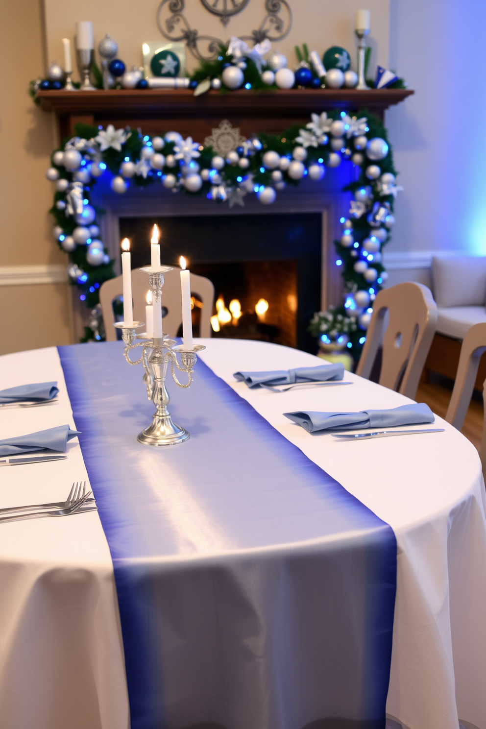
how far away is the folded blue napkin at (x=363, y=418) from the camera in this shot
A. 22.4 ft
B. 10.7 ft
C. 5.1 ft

C

